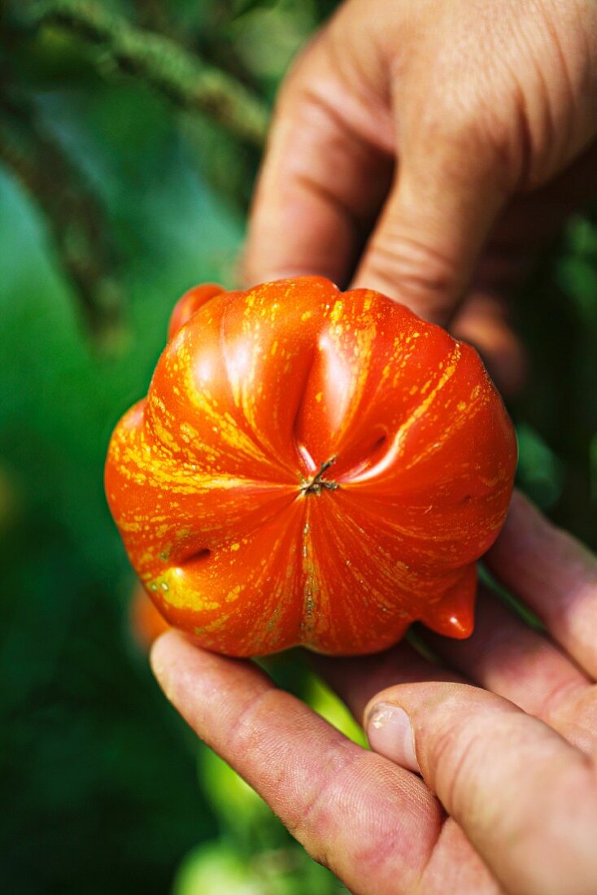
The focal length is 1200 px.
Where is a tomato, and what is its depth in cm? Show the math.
Pixel: (310, 471)
Edge pixels: (106, 467), (514, 471)
Size in pixels = sqrt((514 - 106)^2 + (471 - 467)^2) = 408 px
Real size: about 7.8 cm
Depth = focal length * real size / size in pixels = 1200 * 7.8 / 408 = 22.9 cm
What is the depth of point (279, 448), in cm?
22.7
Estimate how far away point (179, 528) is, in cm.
23.3
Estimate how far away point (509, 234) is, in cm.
33.4
